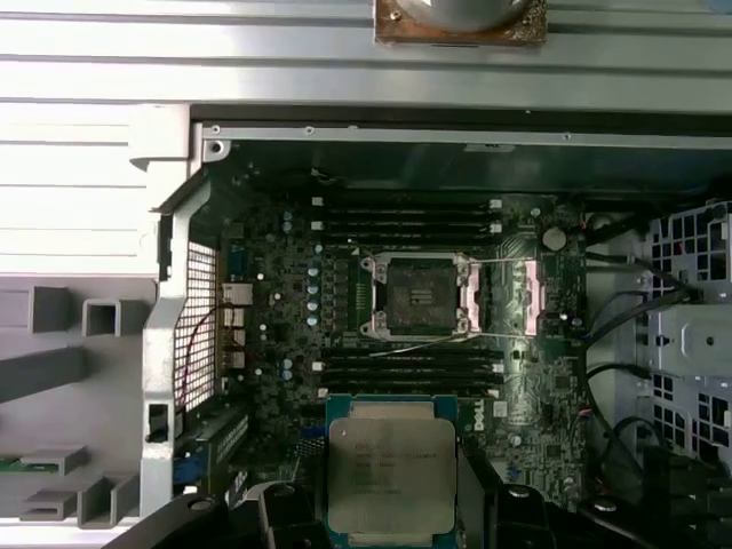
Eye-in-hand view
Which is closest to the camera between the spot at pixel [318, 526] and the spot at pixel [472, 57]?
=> The spot at pixel [318, 526]
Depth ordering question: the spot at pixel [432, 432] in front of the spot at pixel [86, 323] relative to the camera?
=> Yes
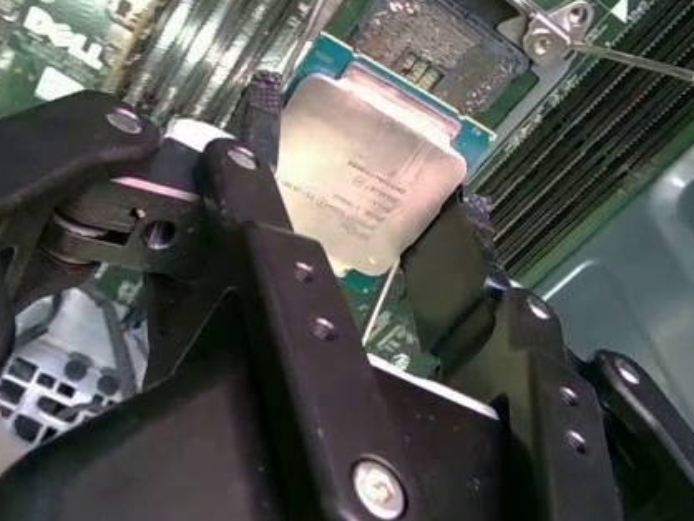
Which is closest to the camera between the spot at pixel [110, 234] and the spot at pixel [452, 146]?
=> The spot at pixel [110, 234]
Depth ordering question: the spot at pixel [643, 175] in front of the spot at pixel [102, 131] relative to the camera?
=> No
